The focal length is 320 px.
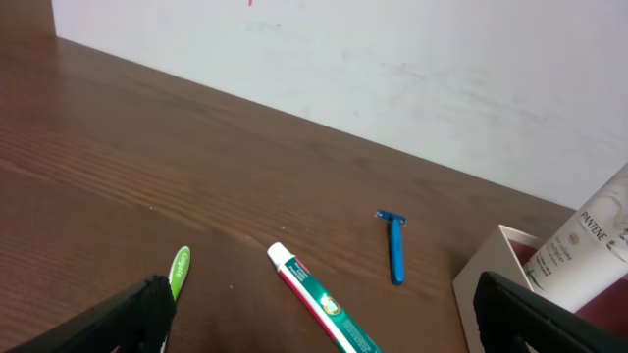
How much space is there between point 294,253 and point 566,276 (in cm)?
23.4

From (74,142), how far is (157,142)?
88mm

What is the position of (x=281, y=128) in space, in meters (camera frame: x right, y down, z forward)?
(-0.061, -0.083, 0.547)

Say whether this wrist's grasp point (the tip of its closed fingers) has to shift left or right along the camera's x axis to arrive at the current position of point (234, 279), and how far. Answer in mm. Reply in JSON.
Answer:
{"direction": "left", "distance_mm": 72}

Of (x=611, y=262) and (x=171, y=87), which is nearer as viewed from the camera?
(x=611, y=262)

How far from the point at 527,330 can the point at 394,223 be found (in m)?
0.332

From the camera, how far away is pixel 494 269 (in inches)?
11.55

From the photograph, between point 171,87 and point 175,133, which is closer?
point 175,133

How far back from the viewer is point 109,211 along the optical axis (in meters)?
0.300

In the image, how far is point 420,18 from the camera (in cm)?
50.2

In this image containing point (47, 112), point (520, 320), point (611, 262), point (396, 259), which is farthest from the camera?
point (47, 112)

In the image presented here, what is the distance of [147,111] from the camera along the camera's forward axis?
1.537ft

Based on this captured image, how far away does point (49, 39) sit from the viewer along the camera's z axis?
57.2 cm

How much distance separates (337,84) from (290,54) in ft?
0.318

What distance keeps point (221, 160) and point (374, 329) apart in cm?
27.7

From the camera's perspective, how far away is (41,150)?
1.113 feet

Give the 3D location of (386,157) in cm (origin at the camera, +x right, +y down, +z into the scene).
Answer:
(12.5, -3.7, 57.7)

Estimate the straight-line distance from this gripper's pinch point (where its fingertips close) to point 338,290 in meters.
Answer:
0.222

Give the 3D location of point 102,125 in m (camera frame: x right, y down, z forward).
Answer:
(-0.277, -0.068, 0.408)

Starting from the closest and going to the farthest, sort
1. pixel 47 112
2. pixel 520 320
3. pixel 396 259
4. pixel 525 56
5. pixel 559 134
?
pixel 520 320
pixel 396 259
pixel 47 112
pixel 525 56
pixel 559 134

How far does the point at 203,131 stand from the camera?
468 millimetres

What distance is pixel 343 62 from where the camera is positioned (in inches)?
21.78

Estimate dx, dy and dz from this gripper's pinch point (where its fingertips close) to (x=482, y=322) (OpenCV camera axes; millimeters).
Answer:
(43, 3, -16)

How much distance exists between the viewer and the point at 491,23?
49.2 centimetres

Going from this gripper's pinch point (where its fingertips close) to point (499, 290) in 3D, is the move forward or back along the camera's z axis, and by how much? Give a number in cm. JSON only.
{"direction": "back", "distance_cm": 2.0}

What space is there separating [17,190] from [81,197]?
0.166ft

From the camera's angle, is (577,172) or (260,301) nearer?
(260,301)
